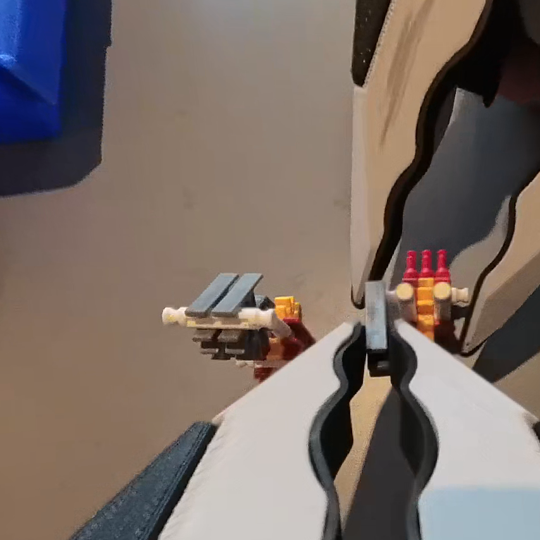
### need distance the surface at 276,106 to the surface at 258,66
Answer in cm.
2.4 cm

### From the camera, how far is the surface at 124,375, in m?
0.236 m

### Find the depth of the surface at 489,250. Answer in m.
0.206 m

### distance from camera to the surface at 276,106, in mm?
264 mm

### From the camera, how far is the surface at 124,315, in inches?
9.7 in

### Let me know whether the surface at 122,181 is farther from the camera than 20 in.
no

